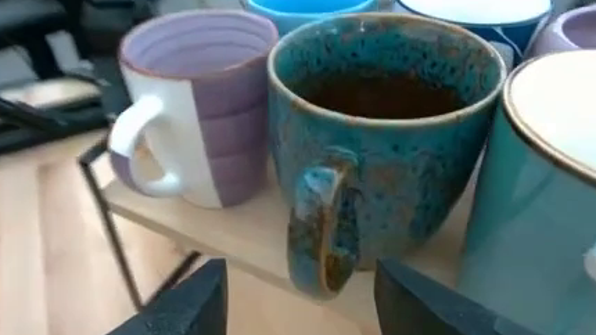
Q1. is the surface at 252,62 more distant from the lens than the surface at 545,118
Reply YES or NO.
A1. YES

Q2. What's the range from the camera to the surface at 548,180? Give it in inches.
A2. 5.9

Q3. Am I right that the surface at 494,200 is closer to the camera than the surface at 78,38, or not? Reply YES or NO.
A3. YES

